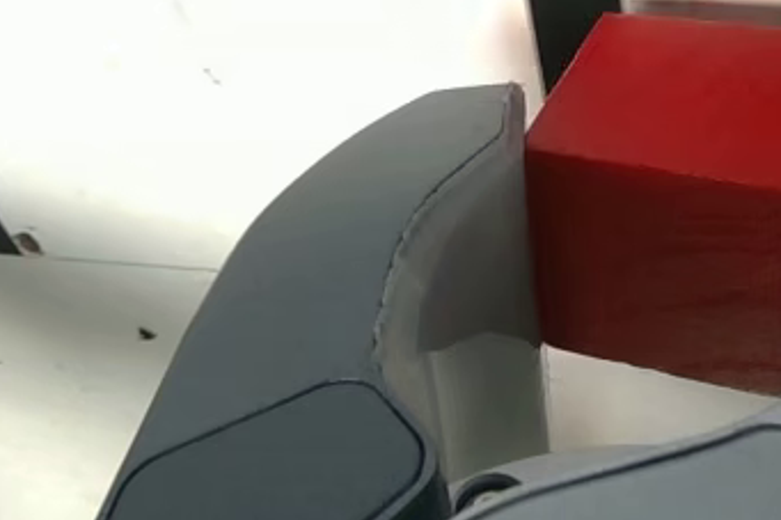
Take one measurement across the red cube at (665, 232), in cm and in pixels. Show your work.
Physical size: about 5.3 cm
Edges: (644, 365), (700, 22)
Size in the image = sqrt((700 - 644)^2 + (365 - 22)^2) = 348 px
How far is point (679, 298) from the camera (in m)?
0.120
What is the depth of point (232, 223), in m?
0.229
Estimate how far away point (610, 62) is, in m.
0.132
